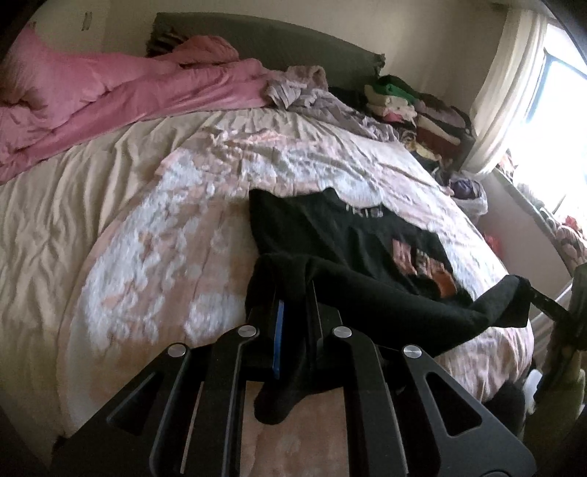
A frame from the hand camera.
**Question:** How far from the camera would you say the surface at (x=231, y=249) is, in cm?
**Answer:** ~27.2 centimeters

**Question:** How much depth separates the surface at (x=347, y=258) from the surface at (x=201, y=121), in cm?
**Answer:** ~30.0 centimeters

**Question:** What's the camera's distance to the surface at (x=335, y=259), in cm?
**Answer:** ~27.7 centimeters

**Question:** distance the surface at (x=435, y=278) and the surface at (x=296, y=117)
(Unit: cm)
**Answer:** ~78.1 centimeters

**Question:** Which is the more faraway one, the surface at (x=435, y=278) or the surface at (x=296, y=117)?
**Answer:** the surface at (x=296, y=117)

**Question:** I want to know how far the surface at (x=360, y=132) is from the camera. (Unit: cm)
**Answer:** ~92.3 centimeters

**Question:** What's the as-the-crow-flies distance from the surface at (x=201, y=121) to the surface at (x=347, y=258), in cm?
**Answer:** ~59.5 centimeters

